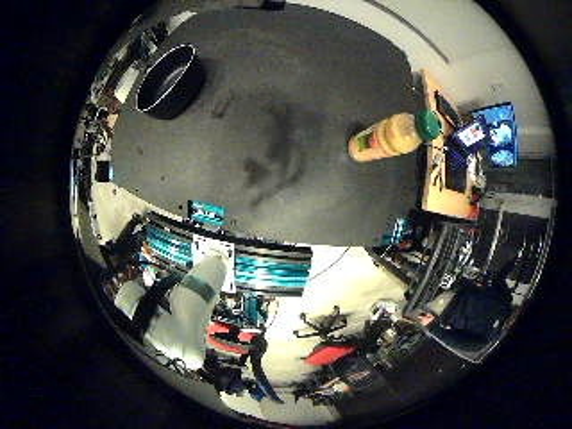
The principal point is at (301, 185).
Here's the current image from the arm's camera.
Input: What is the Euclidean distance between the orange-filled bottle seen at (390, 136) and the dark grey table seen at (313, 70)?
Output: ~291 mm
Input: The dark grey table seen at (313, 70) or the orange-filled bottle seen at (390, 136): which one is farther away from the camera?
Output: the dark grey table
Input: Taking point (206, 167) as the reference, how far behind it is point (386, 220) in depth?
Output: ~95 mm
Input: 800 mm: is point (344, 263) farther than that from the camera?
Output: yep
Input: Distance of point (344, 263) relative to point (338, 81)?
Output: ~1367 mm
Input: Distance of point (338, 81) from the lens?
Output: ~325 mm
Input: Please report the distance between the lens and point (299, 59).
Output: ~302 mm
